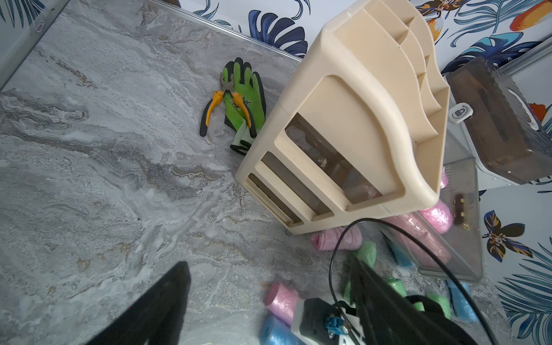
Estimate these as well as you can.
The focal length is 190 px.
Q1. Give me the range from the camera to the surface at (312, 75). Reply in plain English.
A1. It's about 0.147 m away.

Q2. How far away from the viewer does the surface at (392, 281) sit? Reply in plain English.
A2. 0.386 m or so.

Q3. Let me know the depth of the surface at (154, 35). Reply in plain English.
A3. I'd estimate 0.418 m.

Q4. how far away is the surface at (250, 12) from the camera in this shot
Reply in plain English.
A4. The depth is 0.519 m.

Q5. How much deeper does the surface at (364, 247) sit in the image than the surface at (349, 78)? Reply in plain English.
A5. Depth difference is 0.252 m.

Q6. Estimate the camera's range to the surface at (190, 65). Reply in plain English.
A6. The surface at (190, 65) sits about 0.425 m away.

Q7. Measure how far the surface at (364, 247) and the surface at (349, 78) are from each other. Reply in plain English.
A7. About 0.356 m.

